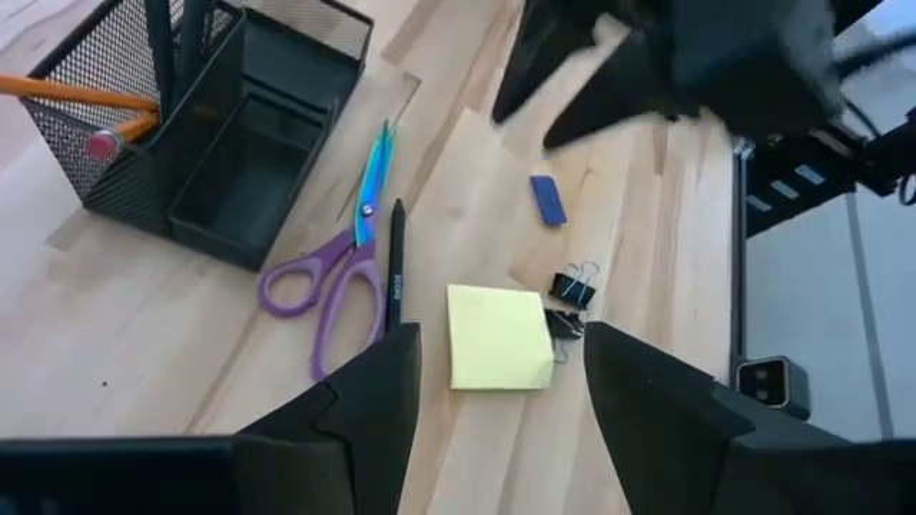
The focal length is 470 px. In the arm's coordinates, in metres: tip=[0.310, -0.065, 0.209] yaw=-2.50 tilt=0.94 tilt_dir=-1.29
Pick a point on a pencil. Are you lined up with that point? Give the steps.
Pencil: pixel (65, 87)
Going straight down, the gripper lands at: (330, 448)
Error right in the image ~ -0.153 m
Error up in the image ~ 0.132 m
Image right, in the arm's axes = (cos(yaw), sin(yaw)) = (cos(-2.50), sin(-2.50)) = (-0.801, -0.598)
Image up, in the arm's axes = (-sin(yaw), cos(yaw)) = (0.598, -0.801)
Move = error right * image right + error up * image up = -0.153 * (-0.801, -0.598) + 0.132 * (0.598, -0.801) = (0.201, -0.014) m
Goal = tip + move = (0.310, -0.065) + (0.201, -0.014) = (0.511, -0.079) m
Length of the move = sqrt(0.201**2 + (-0.014)**2) = 0.201 m
Lined up (within 0.02 m)? 0.201 >= 0.02, so no
